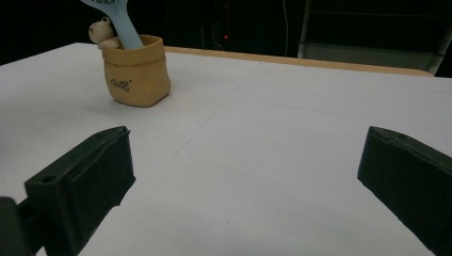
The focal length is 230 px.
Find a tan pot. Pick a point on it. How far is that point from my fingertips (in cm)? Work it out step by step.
Where the fingertips would meet: at (243, 141), depth: about 11.2 cm
Tan pot: at (136, 78), depth: about 28.1 cm
Forward = object depth - fingertip depth = 28.1 - 11.2 = 16.9 cm
Right of the fingertips: about -11.6 cm
Down from the fingertips: about -6.6 cm
Straight-line distance = sqrt(forward^2 + right^2 + down^2) = sqrt(16.9^2 + (-11.6)^2 + (-6.6)^2) = 21.5 cm
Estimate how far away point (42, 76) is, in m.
0.42
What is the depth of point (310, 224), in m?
0.16
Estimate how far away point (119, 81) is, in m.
0.29
